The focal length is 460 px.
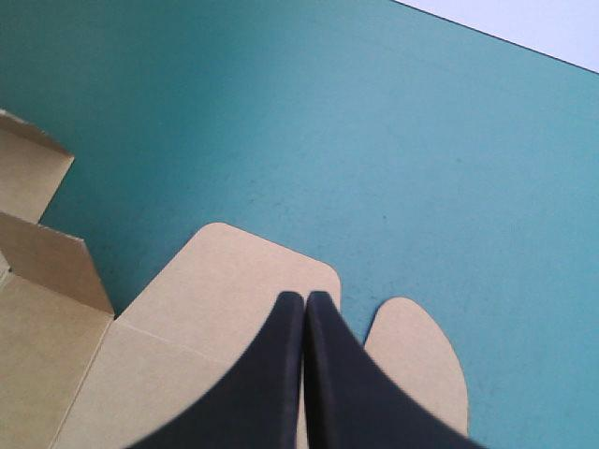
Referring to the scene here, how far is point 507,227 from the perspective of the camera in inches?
16.04

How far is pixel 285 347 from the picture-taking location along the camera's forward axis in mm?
89

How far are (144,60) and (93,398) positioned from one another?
288mm

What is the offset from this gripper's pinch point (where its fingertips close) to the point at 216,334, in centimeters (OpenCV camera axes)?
(-6.6, 7.1, 24.2)

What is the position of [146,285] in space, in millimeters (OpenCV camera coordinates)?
(-122, 67, 372)

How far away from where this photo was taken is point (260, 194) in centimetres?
40.1

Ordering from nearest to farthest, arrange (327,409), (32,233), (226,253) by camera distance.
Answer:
(327,409), (32,233), (226,253)

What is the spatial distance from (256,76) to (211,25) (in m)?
0.068

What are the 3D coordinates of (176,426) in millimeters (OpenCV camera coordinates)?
(-17, 31, 64)

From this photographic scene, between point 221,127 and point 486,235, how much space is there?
0.825 ft

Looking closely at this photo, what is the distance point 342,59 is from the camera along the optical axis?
443 mm

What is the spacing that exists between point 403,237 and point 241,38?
0.240 meters

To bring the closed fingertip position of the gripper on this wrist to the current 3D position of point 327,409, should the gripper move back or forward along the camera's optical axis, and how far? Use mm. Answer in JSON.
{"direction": "back", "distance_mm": 52}

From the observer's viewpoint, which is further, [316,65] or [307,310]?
[316,65]

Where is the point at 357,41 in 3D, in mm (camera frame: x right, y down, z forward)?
(57, -156, 450)

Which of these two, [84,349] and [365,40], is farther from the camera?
[365,40]

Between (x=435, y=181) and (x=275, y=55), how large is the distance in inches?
7.48

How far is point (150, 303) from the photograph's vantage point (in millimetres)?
367

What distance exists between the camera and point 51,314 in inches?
14.03

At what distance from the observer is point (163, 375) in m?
0.351

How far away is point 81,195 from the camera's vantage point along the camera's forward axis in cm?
38.9

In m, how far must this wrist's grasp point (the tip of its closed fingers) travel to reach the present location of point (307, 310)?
0.018

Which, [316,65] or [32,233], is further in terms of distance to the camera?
[316,65]

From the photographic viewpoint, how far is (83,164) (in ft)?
1.302

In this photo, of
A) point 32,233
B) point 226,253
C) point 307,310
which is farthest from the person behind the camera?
point 226,253

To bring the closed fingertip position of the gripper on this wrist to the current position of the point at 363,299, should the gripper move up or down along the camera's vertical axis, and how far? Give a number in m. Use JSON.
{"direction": "down", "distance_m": 0.048}

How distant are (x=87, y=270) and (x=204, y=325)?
0.336ft
